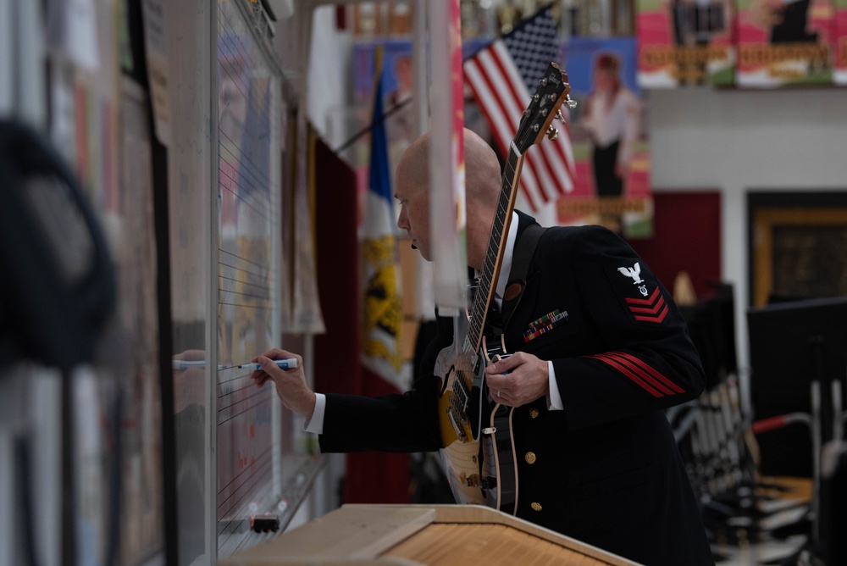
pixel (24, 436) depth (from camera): 2.05 m.
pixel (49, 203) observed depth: 1.97 m.
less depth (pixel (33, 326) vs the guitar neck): Pixel (33, 326).
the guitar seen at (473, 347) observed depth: 2.81 m.
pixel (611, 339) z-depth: 2.80 m.
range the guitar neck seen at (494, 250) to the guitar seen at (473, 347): 0.21 m.
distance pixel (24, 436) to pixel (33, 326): 0.20 m.
